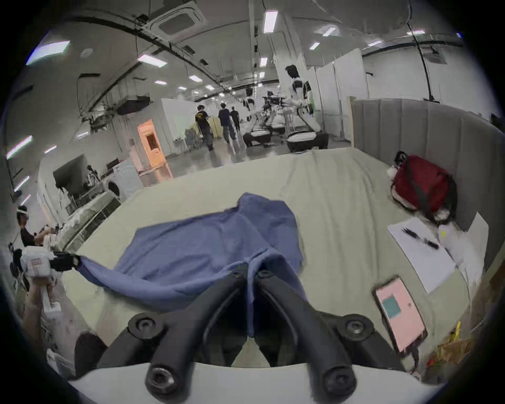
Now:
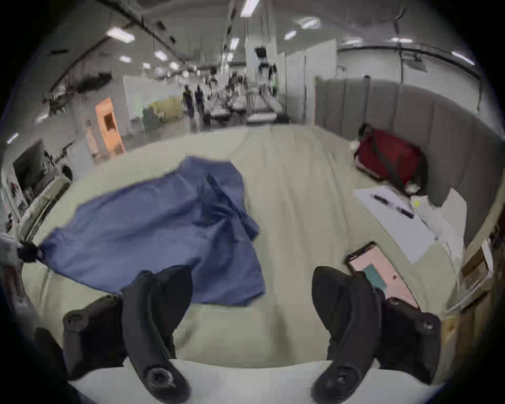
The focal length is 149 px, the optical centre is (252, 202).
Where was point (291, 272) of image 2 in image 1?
[331, 298]
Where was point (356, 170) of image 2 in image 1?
[392, 200]
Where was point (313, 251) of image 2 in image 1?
[348, 282]
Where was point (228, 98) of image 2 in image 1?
[266, 118]
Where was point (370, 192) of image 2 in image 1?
[402, 226]
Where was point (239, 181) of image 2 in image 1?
[293, 221]
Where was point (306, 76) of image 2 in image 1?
[339, 91]
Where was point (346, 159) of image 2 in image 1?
[384, 187]
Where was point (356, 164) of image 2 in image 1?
[392, 195]
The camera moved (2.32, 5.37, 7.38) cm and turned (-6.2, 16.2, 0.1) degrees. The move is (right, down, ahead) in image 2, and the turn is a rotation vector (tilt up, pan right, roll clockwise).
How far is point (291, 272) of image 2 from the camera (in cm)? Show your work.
Same point in image 1: (331, 298)
Lens distortion: too large to triangulate
Estimated depth ~ 18.4 cm
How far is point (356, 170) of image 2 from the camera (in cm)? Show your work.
Same point in image 1: (392, 200)
Lens distortion: too large to triangulate
Estimated depth ~ 38.9 cm
